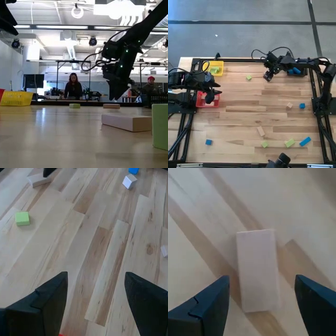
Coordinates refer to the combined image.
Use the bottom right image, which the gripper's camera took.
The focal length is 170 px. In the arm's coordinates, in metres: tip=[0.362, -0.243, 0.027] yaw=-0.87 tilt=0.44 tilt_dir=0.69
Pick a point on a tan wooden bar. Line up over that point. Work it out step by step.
Tan wooden bar: pixel (257, 271)
Going straight down, the gripper lands at: (260, 278)
Gap right in the image ≈ -0.003 m
Gap up in the image ≈ 0.005 m
Image right, in the arm's axes = (cos(yaw), sin(yaw)) = (cos(-0.87), sin(-0.87)) = (0.645, -0.764)
Image up, in the arm's axes = (-sin(yaw), cos(yaw)) = (0.764, 0.645)
Move = gap right × image right + gap up × image up = -0.003 × (0.645, -0.764) + 0.005 × (0.764, 0.645) = (0.002, 0.006) m
New position = tip + move = (0.362, -0.243) + (0.002, 0.006) = (0.364, -0.237) m
Length of the move = √(0.002² + 0.006²) = 0.006 m
Already lined up (within 0.02 m)? 0.006 < 0.02, so yes
